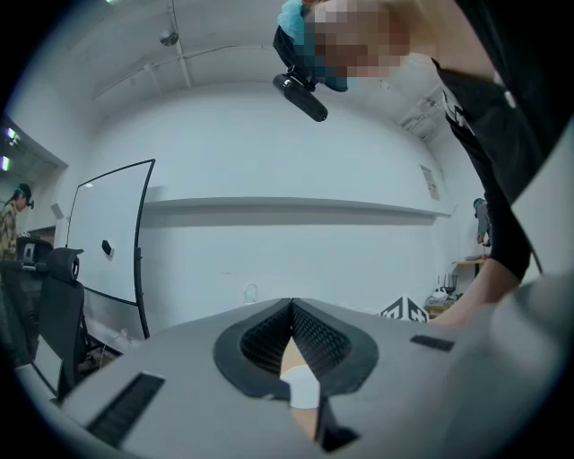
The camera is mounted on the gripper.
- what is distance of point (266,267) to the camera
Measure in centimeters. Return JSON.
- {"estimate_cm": 92.9}
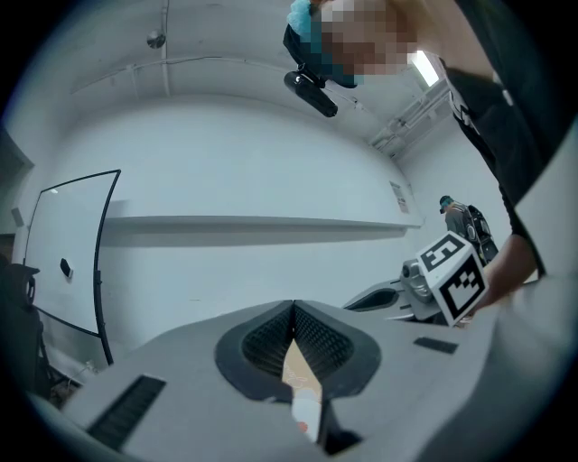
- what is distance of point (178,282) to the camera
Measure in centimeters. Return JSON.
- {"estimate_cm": 68.8}
